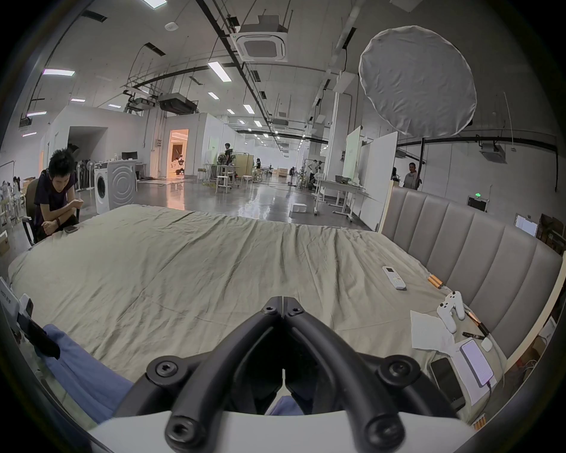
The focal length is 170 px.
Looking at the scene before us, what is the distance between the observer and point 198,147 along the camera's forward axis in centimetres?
591.1

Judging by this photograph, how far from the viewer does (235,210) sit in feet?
10.183

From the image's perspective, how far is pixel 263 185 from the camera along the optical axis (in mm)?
6397

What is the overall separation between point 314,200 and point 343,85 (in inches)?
137.93

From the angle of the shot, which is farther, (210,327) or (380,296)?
(380,296)

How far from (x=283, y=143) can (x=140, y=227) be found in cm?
702.8

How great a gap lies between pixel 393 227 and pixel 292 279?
81.0cm

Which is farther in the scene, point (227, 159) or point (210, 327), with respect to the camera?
point (227, 159)

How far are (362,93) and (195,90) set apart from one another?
6570mm

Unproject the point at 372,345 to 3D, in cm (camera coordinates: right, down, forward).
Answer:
(19.7, 26.3, 27.9)

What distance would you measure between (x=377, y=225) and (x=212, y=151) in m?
6.939

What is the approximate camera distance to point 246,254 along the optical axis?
607mm

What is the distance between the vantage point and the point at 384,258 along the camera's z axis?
695 millimetres

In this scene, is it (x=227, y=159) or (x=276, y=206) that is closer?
(x=276, y=206)

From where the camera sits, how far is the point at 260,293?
1.377ft

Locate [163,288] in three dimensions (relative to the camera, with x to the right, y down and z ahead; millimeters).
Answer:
(-312, 163, 353)

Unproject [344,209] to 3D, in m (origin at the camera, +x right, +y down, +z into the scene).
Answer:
(1.577, -0.423, 4.130)

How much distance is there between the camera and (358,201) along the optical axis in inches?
139.46

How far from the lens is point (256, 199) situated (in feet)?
13.759

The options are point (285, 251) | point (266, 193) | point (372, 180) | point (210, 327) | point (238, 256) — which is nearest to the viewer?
point (210, 327)

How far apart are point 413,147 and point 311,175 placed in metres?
5.959

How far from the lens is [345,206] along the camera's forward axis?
4.082 meters

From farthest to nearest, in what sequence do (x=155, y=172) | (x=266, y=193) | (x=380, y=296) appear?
(x=155, y=172), (x=266, y=193), (x=380, y=296)
